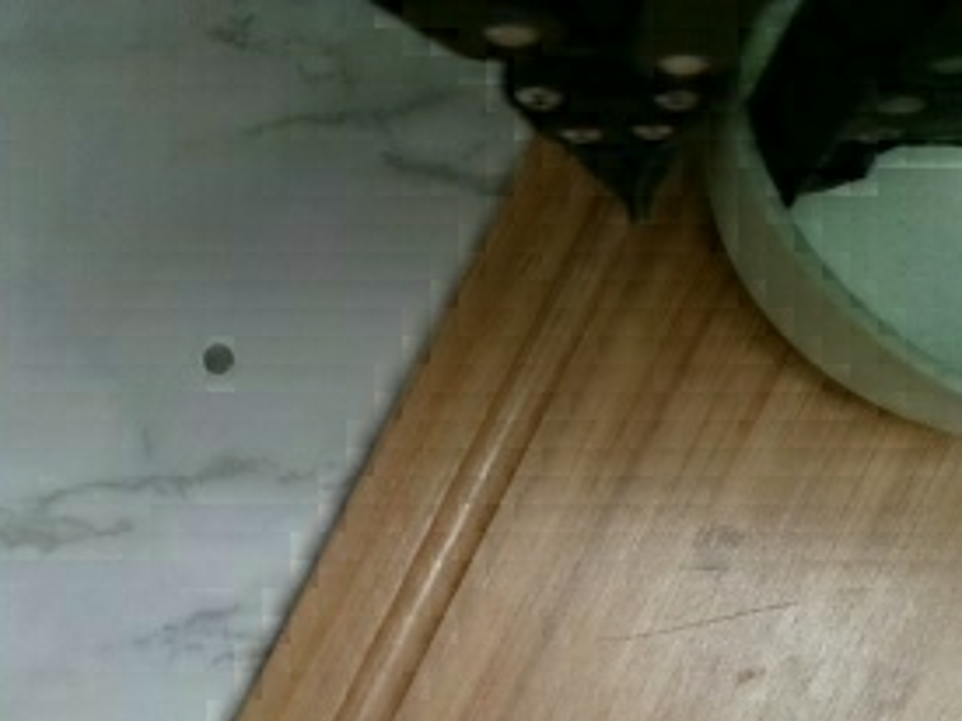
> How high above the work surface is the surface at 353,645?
1.6 cm
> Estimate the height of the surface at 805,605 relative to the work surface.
1.7 cm
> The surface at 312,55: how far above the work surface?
0.0 cm
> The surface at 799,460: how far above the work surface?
1.7 cm
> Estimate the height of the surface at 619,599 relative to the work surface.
1.6 cm
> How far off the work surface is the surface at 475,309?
1.5 cm
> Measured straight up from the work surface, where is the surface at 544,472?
1.6 cm
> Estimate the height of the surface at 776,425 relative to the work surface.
1.6 cm
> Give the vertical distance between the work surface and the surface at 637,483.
1.6 cm
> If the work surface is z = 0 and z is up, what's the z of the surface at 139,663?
0.0 cm
